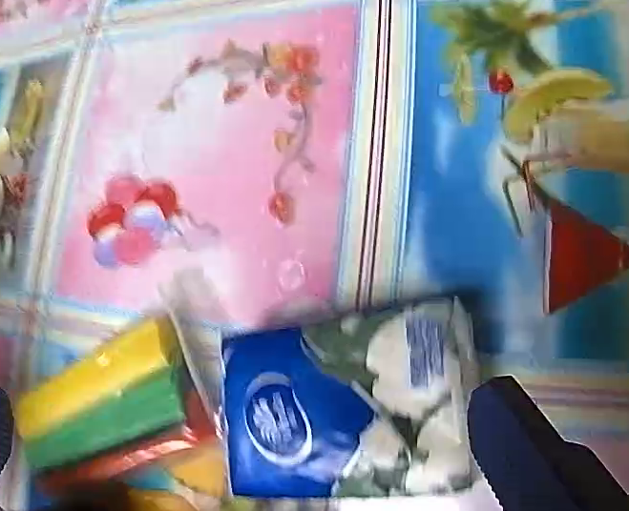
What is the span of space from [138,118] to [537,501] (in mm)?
214

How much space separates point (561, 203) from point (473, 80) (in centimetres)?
5.1

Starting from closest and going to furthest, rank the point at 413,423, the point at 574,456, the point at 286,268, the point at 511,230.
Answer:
the point at 574,456 → the point at 413,423 → the point at 511,230 → the point at 286,268

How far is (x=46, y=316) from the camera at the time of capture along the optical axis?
23.8 centimetres

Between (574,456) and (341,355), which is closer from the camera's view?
(574,456)

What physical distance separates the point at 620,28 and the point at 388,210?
0.341 ft

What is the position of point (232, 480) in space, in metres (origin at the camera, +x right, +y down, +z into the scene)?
(-0.023, 0.068, 0.168)

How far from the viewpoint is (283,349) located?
17.1cm

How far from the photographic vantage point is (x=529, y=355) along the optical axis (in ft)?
0.544

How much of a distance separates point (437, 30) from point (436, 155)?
48 millimetres

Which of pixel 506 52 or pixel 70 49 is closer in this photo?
pixel 506 52

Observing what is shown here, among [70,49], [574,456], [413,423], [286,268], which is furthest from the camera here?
[70,49]

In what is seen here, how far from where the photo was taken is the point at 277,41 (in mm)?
221

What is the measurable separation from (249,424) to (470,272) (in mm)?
80

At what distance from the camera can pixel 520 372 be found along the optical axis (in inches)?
6.53

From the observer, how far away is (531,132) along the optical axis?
17.8cm

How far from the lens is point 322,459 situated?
0.157m

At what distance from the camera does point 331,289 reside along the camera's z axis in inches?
7.60

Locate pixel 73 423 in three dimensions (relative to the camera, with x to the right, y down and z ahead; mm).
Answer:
(-91, 67, 208)

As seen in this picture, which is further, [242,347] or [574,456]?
[242,347]

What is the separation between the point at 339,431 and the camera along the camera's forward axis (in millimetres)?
157

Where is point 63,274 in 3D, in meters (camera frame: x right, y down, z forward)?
(-0.108, 0.009, 0.238)

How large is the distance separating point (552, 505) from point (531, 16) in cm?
16.3
